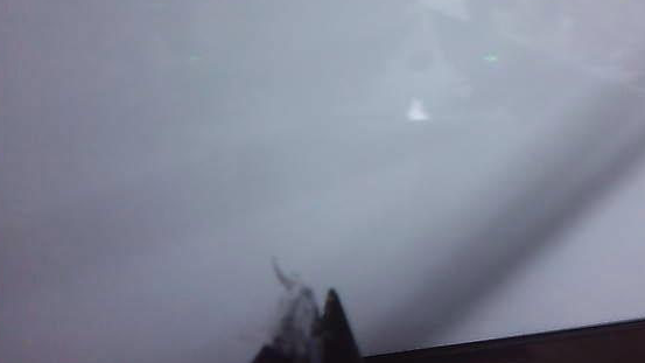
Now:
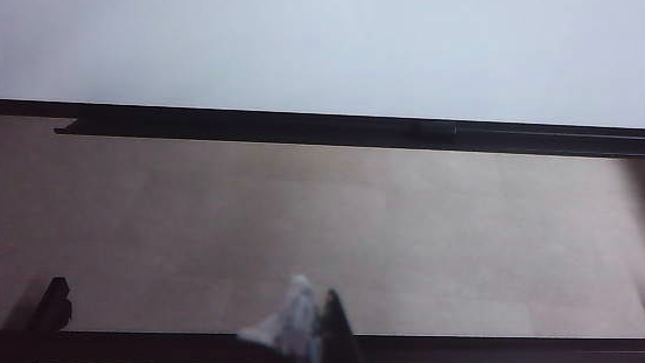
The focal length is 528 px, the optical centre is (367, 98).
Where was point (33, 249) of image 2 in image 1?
out of view
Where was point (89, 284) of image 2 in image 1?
out of view
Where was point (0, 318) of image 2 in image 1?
out of view
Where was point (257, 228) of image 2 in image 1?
out of view
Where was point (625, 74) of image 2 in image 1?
[420, 309]
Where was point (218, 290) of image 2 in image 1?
out of view
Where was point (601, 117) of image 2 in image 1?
[411, 343]
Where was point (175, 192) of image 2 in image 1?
out of view
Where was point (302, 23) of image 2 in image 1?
[159, 316]
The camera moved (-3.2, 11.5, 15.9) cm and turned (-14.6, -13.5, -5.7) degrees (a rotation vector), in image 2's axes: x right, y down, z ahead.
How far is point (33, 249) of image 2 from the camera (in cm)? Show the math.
Same point in image 1: out of view, so can't triangulate
Estimated depth ≈ 123.6 cm
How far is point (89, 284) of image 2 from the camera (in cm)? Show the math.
Same point in image 1: out of view, so can't triangulate
Estimated depth ≈ 116.8 cm
